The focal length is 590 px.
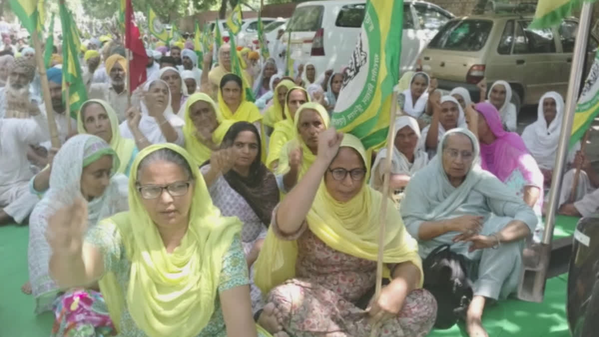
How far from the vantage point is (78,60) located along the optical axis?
15.4 feet

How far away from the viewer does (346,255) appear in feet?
8.80

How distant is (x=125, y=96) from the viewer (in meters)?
6.45

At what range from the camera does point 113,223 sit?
7.06 ft

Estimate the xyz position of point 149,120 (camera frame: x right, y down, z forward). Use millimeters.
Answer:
(-1268, -407, 4969)

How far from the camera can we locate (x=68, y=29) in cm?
441

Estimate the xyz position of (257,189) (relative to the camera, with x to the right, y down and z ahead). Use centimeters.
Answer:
(-25, 13, 351)

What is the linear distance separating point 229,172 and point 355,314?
127cm

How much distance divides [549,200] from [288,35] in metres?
6.71

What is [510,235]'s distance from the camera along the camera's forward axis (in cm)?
319

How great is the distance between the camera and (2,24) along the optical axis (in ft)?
59.1

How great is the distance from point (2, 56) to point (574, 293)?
24.7ft

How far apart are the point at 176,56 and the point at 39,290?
25.9ft

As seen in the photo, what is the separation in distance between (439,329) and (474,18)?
269 inches

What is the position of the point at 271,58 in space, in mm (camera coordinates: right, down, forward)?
(-441, -1746, 9312)

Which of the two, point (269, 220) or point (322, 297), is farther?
point (269, 220)

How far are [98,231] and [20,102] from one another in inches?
145

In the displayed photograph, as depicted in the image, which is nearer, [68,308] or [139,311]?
[139,311]

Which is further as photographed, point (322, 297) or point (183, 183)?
point (322, 297)

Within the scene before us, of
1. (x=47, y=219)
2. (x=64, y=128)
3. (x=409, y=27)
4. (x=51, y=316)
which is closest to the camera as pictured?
(x=47, y=219)

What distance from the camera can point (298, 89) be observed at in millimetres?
5105

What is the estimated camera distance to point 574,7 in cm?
293

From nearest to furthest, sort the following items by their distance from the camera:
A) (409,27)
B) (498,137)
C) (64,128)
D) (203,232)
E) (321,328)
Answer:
(203,232)
(321,328)
(498,137)
(64,128)
(409,27)
